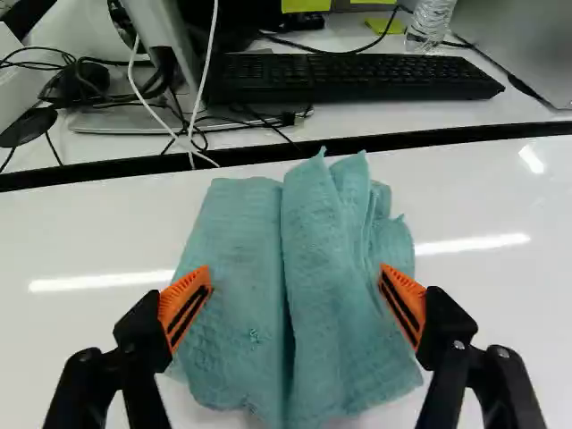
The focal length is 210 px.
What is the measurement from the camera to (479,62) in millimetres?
383

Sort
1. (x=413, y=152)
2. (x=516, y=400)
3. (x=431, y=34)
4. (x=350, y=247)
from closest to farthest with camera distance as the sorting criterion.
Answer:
(x=516, y=400)
(x=350, y=247)
(x=413, y=152)
(x=431, y=34)

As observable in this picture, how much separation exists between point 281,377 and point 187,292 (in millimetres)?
85

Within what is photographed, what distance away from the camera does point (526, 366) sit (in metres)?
0.158

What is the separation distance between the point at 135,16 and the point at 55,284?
26.4 centimetres

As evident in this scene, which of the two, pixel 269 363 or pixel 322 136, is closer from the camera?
pixel 269 363

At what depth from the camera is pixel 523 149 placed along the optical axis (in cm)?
27.7

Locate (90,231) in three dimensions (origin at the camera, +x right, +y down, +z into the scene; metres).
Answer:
(-0.210, 0.009, 0.216)

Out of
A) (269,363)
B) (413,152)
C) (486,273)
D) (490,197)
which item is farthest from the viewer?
(413,152)

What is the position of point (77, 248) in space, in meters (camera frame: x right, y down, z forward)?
(-0.214, 0.026, 0.206)

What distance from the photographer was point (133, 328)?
103 mm

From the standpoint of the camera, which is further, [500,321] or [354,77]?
[354,77]

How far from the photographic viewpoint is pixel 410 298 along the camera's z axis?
131 mm

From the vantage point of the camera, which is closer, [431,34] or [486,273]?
[486,273]

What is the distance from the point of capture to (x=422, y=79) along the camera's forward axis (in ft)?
0.995

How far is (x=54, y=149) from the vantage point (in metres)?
0.255

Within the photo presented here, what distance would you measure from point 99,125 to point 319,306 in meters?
0.358

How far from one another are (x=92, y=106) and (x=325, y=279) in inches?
14.86

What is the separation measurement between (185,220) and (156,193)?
54 millimetres

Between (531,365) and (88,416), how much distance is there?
0.932ft

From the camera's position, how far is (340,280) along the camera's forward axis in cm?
16.2

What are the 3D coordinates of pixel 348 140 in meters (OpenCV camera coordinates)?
(0.072, -0.108, 0.281)

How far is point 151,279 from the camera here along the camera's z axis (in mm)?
193
